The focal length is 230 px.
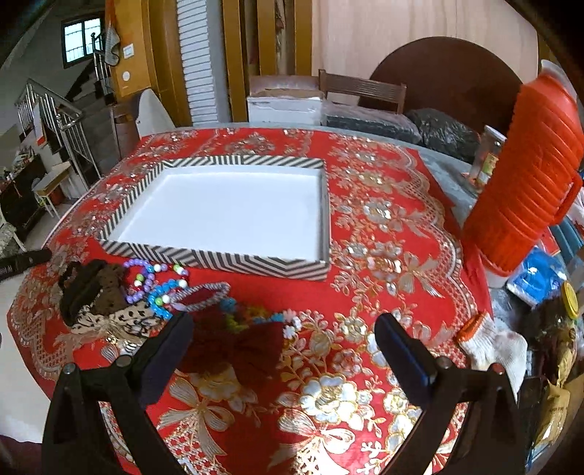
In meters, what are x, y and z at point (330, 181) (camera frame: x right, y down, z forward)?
(0.087, -0.124, 0.384)

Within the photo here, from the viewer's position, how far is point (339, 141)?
51.5 centimetres

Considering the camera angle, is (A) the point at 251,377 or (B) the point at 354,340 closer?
(A) the point at 251,377

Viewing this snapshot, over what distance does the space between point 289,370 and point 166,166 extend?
43.4 centimetres

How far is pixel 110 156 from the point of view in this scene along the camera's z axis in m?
1.839

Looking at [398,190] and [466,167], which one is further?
[466,167]

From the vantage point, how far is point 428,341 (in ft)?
0.627

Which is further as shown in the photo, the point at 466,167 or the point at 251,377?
the point at 466,167

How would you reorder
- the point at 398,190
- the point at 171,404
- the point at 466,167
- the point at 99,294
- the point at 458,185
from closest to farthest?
the point at 171,404, the point at 99,294, the point at 398,190, the point at 458,185, the point at 466,167

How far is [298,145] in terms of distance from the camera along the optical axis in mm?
492

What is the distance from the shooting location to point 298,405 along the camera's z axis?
0.534 ft

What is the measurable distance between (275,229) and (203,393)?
0.218 m

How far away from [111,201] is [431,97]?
48.84 inches

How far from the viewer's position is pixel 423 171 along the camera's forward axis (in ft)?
1.403

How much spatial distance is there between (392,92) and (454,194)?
25.20 inches

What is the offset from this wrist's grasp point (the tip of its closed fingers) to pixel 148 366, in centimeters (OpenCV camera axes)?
(-5.0, 0.6, -6.6)

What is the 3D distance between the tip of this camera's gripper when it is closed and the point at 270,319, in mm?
97

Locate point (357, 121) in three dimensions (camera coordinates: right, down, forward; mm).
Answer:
(237, -407, 594)

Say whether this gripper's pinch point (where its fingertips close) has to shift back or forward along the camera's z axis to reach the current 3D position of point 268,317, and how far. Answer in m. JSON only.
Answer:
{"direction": "forward", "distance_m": 0.091}

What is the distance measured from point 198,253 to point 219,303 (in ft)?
0.193

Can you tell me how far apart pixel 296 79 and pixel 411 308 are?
40.67 inches

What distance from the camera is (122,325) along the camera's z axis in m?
0.192

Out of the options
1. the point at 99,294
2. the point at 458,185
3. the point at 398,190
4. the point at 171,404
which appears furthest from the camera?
the point at 458,185

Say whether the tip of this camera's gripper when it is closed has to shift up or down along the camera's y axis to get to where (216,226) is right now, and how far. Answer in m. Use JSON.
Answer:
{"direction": "up", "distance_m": 0.070}

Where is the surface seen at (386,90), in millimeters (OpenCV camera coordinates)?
(449, -684, 703)

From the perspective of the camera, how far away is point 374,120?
593 millimetres

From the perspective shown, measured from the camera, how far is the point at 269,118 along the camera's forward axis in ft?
2.234
